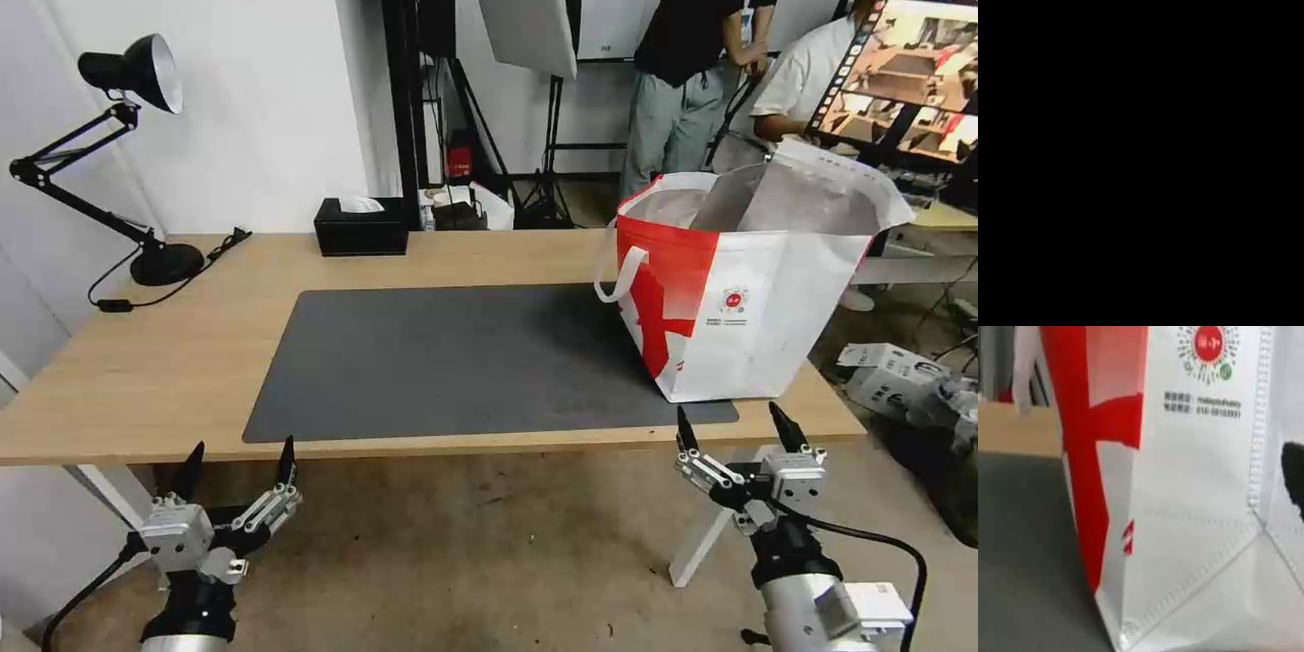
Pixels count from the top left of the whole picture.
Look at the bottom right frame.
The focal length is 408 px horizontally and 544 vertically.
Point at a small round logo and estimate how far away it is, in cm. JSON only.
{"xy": [1208, 342], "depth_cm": 29.8}
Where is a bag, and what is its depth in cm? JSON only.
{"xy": [1223, 405], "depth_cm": 30.3}
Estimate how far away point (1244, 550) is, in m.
0.321
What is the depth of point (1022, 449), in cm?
67.1
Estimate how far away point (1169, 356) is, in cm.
29.9
